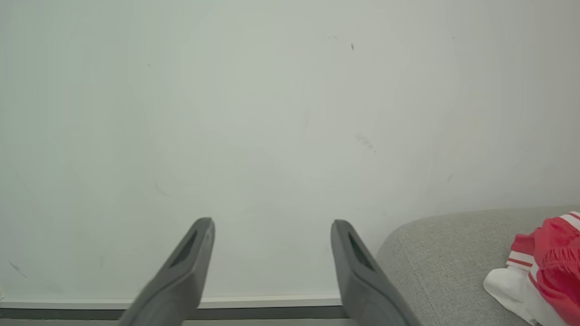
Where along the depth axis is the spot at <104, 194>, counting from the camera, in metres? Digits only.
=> 0.633
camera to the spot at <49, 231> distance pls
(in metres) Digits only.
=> 0.669
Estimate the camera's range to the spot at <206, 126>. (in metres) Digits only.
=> 0.581
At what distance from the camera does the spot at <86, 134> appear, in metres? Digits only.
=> 0.596
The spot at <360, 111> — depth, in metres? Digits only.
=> 0.559
